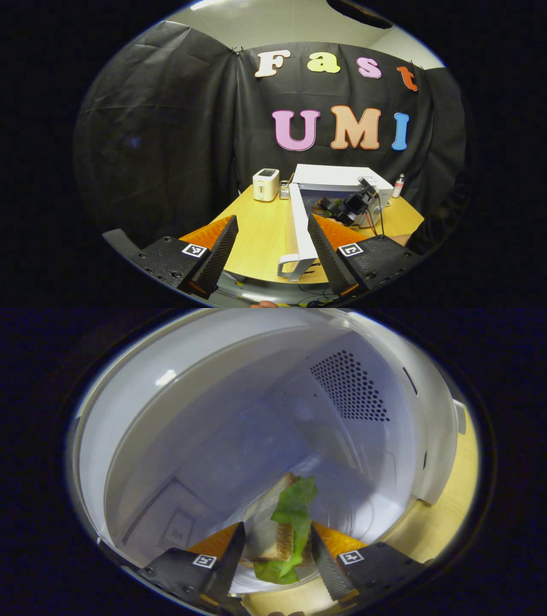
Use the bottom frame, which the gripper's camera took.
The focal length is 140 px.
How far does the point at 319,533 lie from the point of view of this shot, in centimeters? Around 10 cm
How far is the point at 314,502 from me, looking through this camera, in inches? Around 8 in
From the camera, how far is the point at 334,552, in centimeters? Around 6 cm
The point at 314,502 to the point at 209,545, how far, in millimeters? Around 158 mm
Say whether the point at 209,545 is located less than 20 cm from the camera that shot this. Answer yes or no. Yes
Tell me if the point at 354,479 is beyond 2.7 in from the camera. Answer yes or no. Yes
